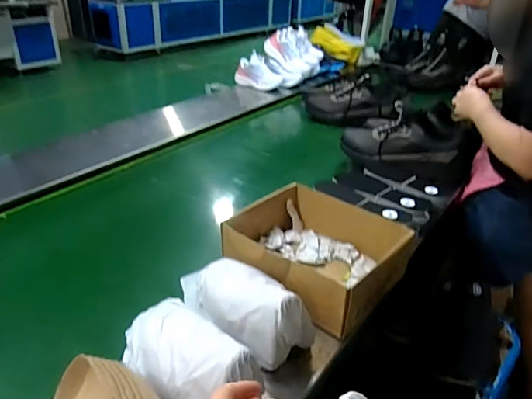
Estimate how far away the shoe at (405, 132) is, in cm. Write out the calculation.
Opposite edges: (344, 131), (469, 133)
Physical size across the view ≈ 33.1 cm
Apparent size = √((469 - 344)² + (133 - 131)²) = 125 px
Focal length ≈ 440 px
Distance from the camera = focal length × physical size / apparent size = 440 × 33.1 / 125 = 116.5 cm
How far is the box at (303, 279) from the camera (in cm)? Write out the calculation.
Opposite edges: (249, 205), (379, 302)
Physical size across the view ≈ 28.5 cm
Apparent size = √((379 - 249)² + (302 - 205)²) = 162 px
Distance from the camera = focal length × physical size / apparent size = 440 × 28.5 / 162 = 77.4 cm
